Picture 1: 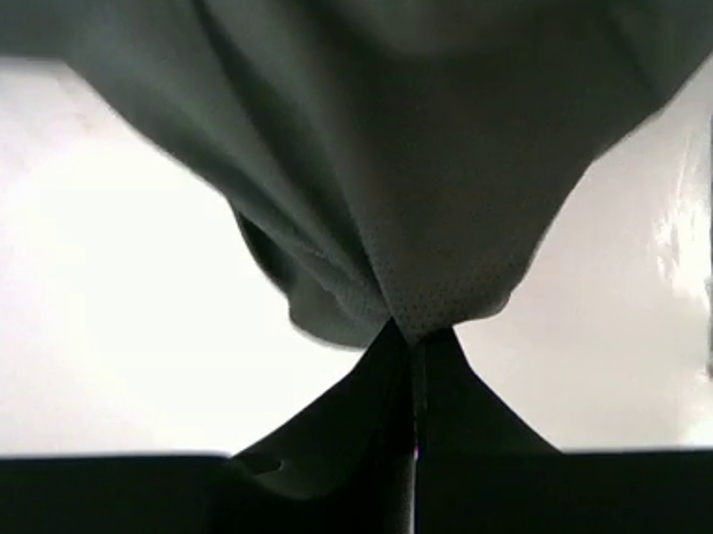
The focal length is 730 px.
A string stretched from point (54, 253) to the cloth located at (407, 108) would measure 23 cm.
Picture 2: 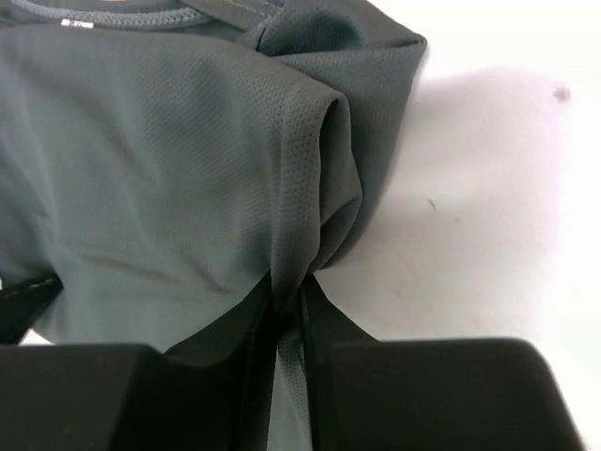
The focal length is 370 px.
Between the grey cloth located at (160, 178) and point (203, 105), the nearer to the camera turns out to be point (203, 105).
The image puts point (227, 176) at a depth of 13 cm.
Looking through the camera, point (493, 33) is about 9 cm away.
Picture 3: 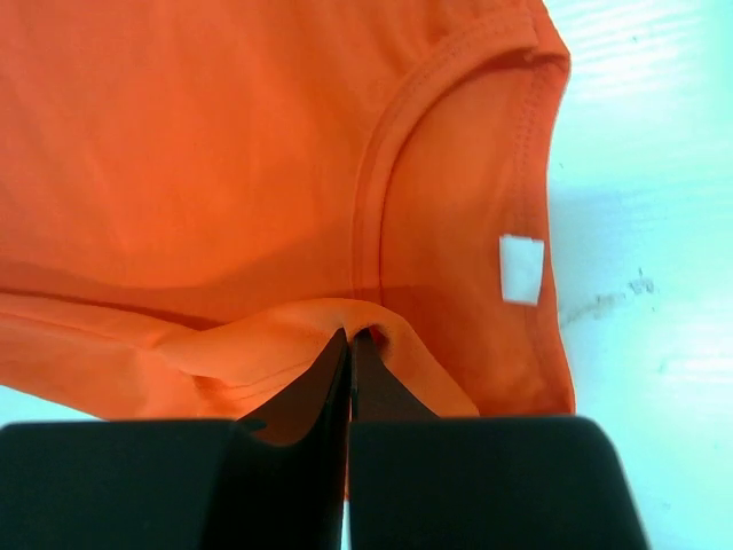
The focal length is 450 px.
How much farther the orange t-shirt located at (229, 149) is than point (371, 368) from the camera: 12 cm.
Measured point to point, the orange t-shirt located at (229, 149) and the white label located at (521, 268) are 15 cm apart.
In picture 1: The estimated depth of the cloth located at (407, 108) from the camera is 15 cm.
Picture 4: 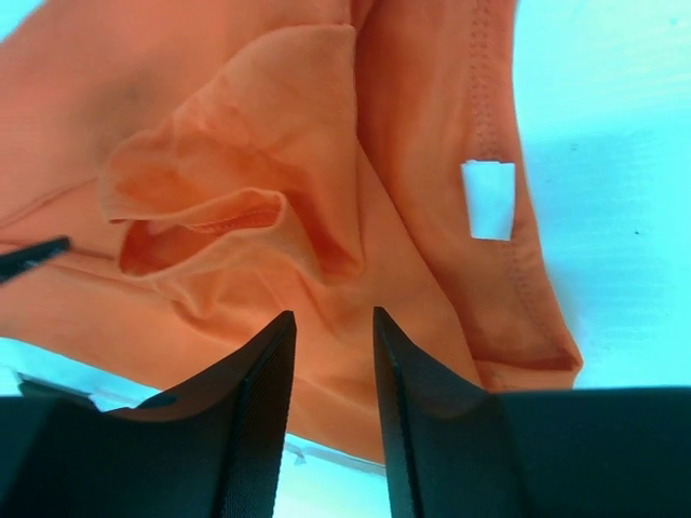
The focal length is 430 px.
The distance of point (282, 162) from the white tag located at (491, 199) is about 7 cm.
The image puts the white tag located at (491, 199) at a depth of 14 cm.
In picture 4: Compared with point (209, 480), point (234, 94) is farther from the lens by 9 cm.
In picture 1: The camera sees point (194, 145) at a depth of 20 cm.
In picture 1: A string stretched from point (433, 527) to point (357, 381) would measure 7 cm.
